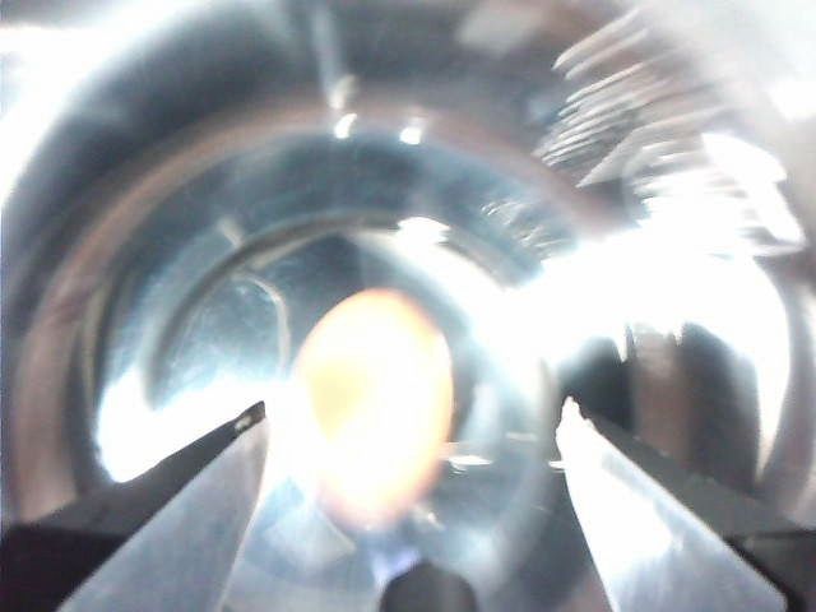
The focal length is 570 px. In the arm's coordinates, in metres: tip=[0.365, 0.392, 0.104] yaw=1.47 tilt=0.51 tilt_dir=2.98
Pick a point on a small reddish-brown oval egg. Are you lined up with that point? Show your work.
Small reddish-brown oval egg: pixel (372, 402)
Going straight down, the gripper lands at: (408, 403)
Error right in the picture ≈ -0.012 m
Error up in the picture ≈ 0.001 m
Picture right, in the arm's axes = (cos(yaw), sin(yaw)) = (cos(1.47), sin(1.47)) = (0.101, 0.995)
Picture up, in the arm's axes = (-sin(yaw), cos(yaw)) = (-0.995, 0.101)
Move = error right · picture right + error up · picture up = -0.012 · (0.101, 0.995) + 0.001 · (-0.995, 0.101) = (-0.002, -0.012) m
Target = tip + move = (0.365, 0.392) + (-0.002, -0.012) = (0.363, 0.380) m
Distance to move = √((-0.002)² + (-0.012)²) = 0.012 m
Lined up (within 0.02 m)? 0.012 < 0.02, so yes
